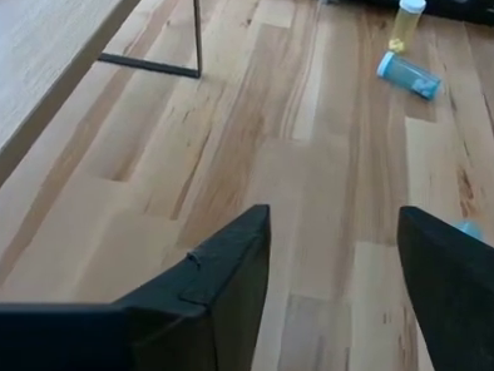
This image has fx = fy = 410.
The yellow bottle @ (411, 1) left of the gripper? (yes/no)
No.

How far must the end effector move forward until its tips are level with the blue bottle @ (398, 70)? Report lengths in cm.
The axial distance from the jaws to the blue bottle @ (398, 70) is 32.7cm.

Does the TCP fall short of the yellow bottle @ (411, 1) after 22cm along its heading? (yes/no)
Yes.

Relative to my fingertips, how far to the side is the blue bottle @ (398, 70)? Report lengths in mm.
I need to move sideways to line up with the blue bottle @ (398, 70), and the move is 84mm to the right.

